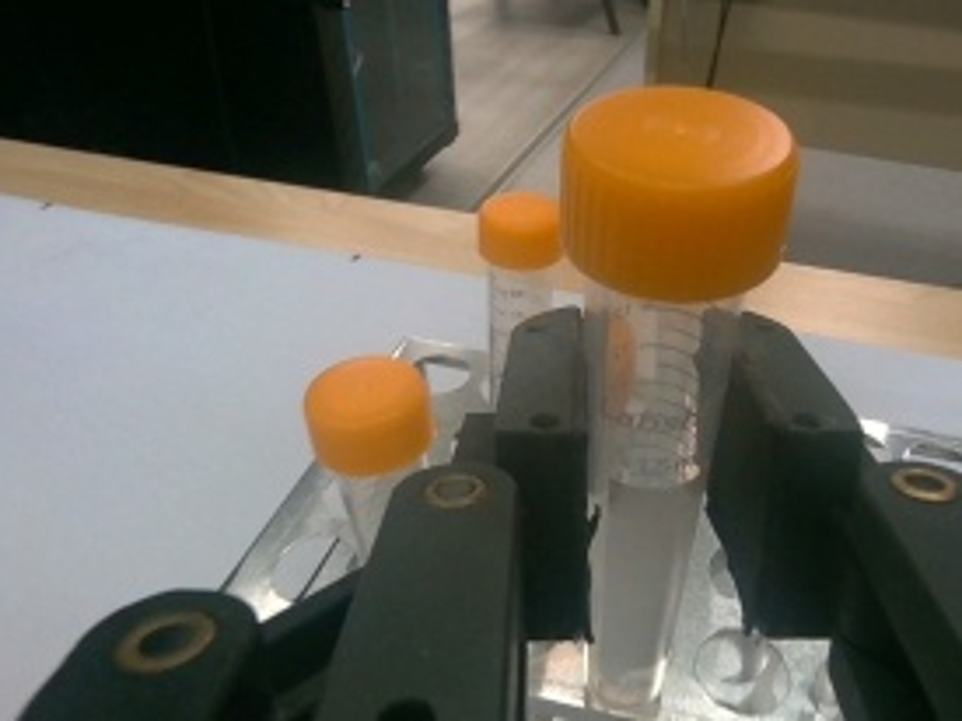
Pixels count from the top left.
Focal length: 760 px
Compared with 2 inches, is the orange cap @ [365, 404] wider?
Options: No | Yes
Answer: No
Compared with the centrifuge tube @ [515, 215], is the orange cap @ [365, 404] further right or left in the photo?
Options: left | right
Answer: left
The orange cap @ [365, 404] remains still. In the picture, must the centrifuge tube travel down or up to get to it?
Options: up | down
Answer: down
